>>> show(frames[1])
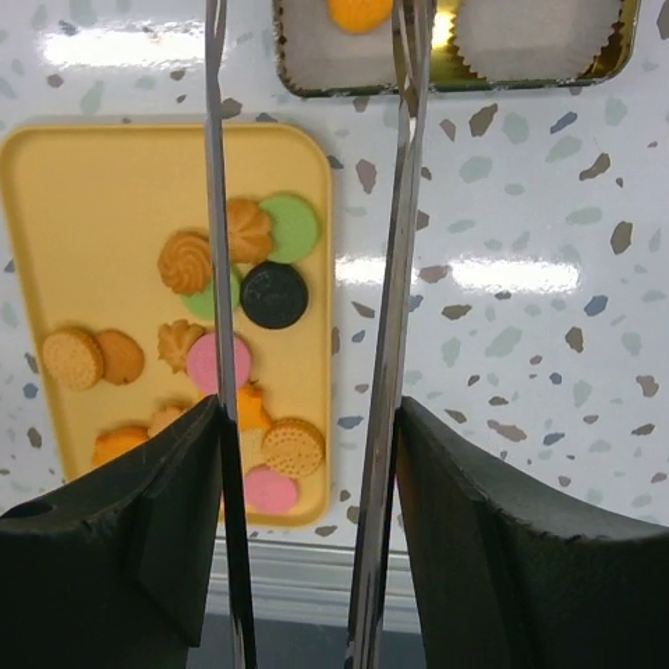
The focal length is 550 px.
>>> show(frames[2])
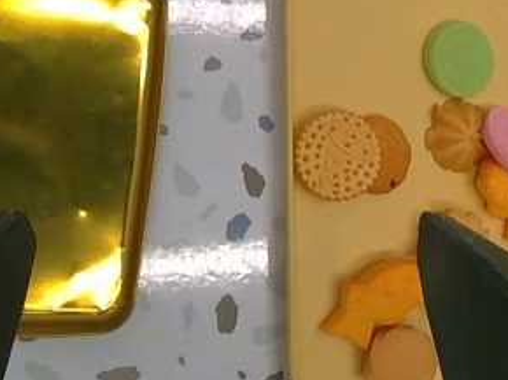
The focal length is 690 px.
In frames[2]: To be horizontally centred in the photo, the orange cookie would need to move left.
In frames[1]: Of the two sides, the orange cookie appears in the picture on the left.
